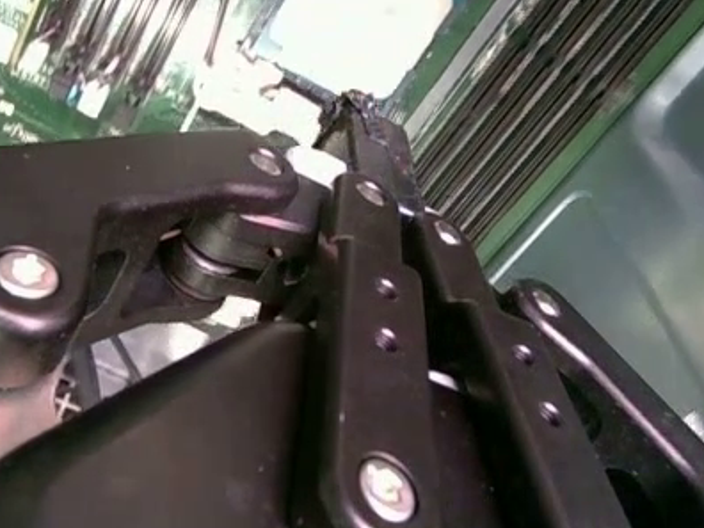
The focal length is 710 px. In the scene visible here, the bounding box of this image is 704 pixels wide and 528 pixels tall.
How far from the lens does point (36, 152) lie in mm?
87

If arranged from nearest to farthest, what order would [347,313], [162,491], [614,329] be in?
[162,491] → [347,313] → [614,329]

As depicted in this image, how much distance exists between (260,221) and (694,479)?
2.80 inches

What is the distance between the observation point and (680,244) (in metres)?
0.189

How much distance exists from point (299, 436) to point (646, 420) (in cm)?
5.9

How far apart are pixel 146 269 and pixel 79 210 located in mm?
29

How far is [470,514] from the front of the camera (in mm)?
80

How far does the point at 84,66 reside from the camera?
209 millimetres

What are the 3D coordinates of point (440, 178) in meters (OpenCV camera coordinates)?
(0.030, -0.029, 0.242)

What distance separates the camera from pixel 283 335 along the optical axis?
0.091m

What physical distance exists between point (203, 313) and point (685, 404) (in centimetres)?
11.4

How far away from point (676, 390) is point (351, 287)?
0.110 m

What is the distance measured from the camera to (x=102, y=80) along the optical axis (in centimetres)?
20.7

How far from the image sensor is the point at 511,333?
0.341 feet

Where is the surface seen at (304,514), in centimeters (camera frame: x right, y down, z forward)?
(-0.4, 2.3, 6.6)

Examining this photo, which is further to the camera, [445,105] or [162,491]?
[445,105]

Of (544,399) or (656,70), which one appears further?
(656,70)

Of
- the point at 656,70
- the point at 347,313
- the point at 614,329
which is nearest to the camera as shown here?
the point at 347,313

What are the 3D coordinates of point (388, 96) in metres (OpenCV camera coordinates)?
(0.011, -0.053, 0.219)

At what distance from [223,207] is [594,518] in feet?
0.207

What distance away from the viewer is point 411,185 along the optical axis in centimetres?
14.4

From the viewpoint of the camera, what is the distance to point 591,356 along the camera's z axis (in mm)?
119

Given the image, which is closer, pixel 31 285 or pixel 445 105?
pixel 31 285
